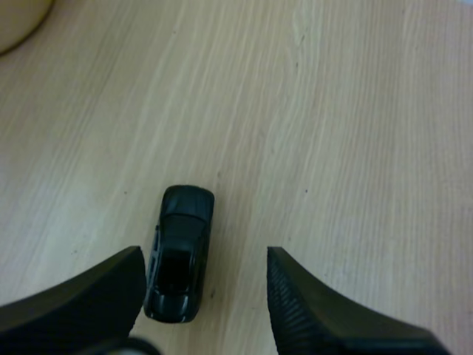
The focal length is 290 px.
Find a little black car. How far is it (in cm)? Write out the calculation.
Pixel: (179, 251)
Endpoints: (169, 322), (188, 185)
Size in the image = √((188 - 169)² + (322 - 185)²) = 138 px
Actual size ≈ 6.6 cm
Distance from the camera = focal length × actual size / size in the image = 290 × 6.6 / 138 = 13.9 cm
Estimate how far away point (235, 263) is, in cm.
15.6
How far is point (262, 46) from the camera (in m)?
0.19
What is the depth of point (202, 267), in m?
0.14
